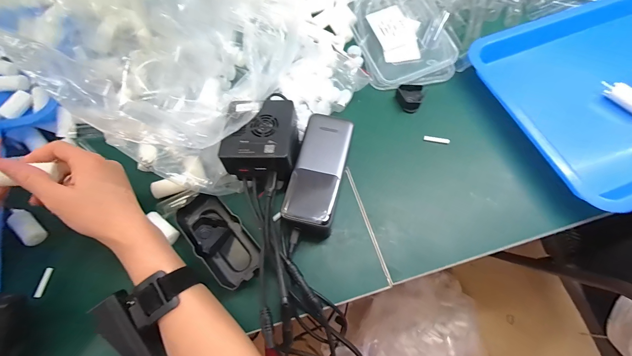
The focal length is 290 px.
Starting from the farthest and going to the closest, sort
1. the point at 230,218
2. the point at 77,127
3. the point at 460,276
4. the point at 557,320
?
1. the point at 460,276
2. the point at 557,320
3. the point at 77,127
4. the point at 230,218

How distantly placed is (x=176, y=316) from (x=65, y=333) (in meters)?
0.145

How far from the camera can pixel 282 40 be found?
32.9cm

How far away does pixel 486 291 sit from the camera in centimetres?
98.7

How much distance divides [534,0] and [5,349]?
771mm

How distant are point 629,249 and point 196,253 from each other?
2.535 ft

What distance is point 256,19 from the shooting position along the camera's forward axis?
326 millimetres

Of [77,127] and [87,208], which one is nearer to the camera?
[87,208]

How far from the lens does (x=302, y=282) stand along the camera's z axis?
0.926 ft

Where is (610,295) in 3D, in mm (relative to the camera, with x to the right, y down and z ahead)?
(555, 222, 539)

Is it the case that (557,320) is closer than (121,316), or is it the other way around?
(121,316)

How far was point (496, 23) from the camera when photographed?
0.443 m

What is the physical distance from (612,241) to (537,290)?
0.400 metres

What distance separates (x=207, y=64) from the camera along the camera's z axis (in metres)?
0.412

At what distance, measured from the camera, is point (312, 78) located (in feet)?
1.284

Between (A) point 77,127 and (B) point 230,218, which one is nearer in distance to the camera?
(B) point 230,218

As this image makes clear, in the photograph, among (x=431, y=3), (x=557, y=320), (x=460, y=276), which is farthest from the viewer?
(x=460, y=276)

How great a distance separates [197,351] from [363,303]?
0.621 m

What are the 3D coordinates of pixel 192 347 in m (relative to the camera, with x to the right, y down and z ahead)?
(-0.104, 0.143, 0.241)

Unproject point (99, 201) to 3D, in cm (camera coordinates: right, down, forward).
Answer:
(-19.7, 2.1, 26.0)

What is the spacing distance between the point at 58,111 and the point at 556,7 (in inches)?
27.97

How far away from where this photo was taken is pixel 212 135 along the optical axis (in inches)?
11.45

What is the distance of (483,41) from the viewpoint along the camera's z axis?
38.8 cm
